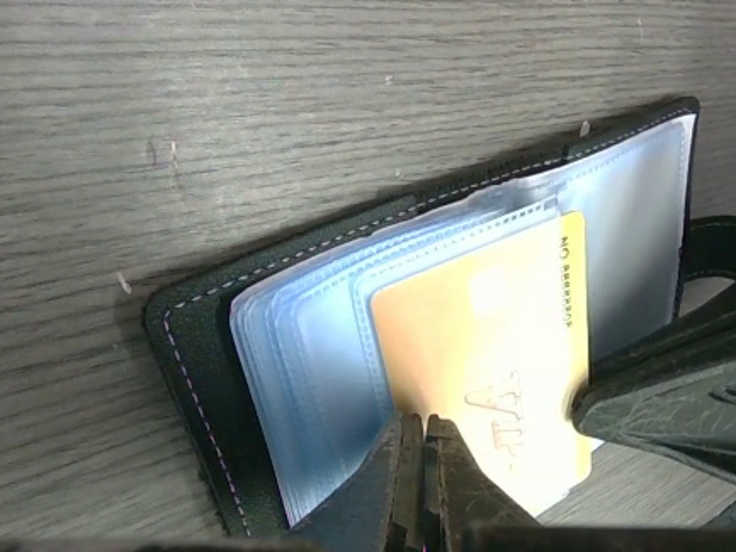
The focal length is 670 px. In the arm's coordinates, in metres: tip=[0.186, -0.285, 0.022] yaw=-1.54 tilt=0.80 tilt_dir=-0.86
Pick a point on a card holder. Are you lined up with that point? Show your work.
Card holder: pixel (634, 289)
Going straight down, the gripper lands at: (389, 414)
Error right in the picture ~ 0.080 m
Error up in the picture ~ 0.017 m
Picture right, in the arm's axes = (cos(yaw), sin(yaw)) = (cos(-1.54), sin(-1.54)) = (0.031, -1.000)
Picture up, in the arm's axes = (-sin(yaw), cos(yaw)) = (1.000, 0.031)
Move = error right * picture right + error up * picture up = 0.080 * (0.031, -1.000) + 0.017 * (1.000, 0.031) = (0.019, -0.079) m
New position = tip + move = (0.186, -0.285) + (0.019, -0.079) = (0.205, -0.364) m
Length of the move = sqrt(0.019**2 + (-0.079)**2) = 0.081 m
Lined up (within 0.02 m)? 0.081 >= 0.02, so no
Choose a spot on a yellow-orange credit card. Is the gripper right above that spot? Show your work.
Yellow-orange credit card: pixel (485, 332)
Going straight down, the gripper lands at: (389, 414)
Error right in the picture ~ 0.019 m
Error up in the picture ~ 0.019 m
Picture right, in the arm's axes = (cos(yaw), sin(yaw)) = (cos(-1.54), sin(-1.54)) = (0.031, -1.000)
Picture up, in the arm's axes = (-sin(yaw), cos(yaw)) = (1.000, 0.031)
Move = error right * picture right + error up * picture up = 0.019 * (0.031, -1.000) + 0.019 * (1.000, 0.031) = (0.020, -0.018) m
New position = tip + move = (0.186, -0.285) + (0.020, -0.018) = (0.206, -0.303) m
Length of the move = sqrt(0.020**2 + (-0.018)**2) = 0.027 m
Lined up (within 0.02 m)? 0.027 >= 0.02, so no
